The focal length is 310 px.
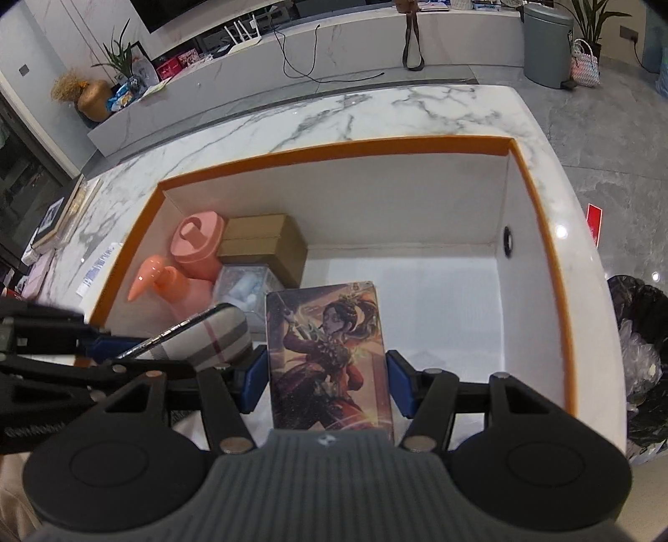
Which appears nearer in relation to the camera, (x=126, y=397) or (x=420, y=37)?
(x=126, y=397)

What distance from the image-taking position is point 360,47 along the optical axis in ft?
4.092

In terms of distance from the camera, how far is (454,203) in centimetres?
21.8

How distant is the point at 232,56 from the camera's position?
1340 millimetres

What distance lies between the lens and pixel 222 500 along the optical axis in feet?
0.130

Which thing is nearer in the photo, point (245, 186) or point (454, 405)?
point (454, 405)

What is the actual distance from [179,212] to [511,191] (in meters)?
0.285

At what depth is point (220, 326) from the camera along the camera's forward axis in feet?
0.569

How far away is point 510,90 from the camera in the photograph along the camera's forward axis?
1.226 ft

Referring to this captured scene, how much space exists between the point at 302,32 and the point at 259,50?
260mm

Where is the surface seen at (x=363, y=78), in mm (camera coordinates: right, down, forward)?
(173, -1022, 1331)

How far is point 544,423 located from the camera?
55 mm

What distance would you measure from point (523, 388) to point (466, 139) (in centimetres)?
15.6

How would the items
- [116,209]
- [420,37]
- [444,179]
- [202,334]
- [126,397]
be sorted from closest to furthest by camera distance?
[126,397] < [202,334] < [444,179] < [116,209] < [420,37]

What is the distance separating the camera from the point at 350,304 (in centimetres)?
14.3

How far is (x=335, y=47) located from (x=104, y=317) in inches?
64.19

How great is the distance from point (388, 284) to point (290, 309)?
0.137m

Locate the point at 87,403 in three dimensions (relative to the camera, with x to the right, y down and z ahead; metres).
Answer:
(-0.094, 0.047, 0.087)

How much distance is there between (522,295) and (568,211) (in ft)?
0.545

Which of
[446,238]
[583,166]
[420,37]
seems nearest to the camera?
[446,238]

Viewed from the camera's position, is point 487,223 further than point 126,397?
Yes

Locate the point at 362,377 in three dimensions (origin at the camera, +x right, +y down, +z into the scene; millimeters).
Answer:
(14, 41, 129)

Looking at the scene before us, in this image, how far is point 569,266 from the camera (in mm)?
221
